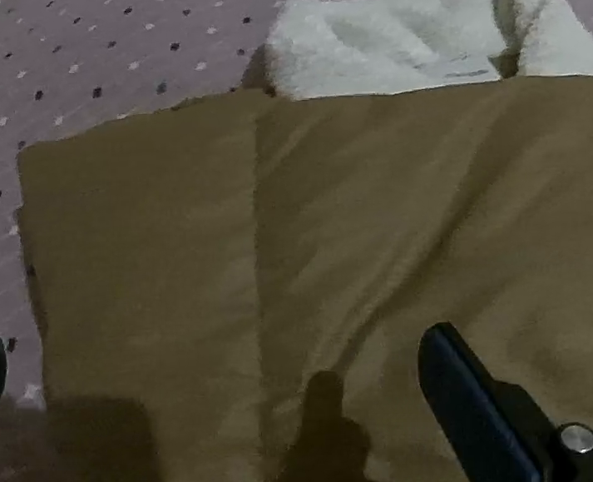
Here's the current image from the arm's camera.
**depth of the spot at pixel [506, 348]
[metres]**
0.172 m.

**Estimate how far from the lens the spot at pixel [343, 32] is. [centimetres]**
The depth is 32.4 cm.

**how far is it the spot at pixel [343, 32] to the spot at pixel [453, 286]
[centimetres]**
I get 20.7 cm.

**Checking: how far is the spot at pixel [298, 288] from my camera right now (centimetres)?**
Estimated at 20.1 cm.

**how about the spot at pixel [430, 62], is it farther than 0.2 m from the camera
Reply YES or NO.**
YES

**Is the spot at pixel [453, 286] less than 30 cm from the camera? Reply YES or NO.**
YES

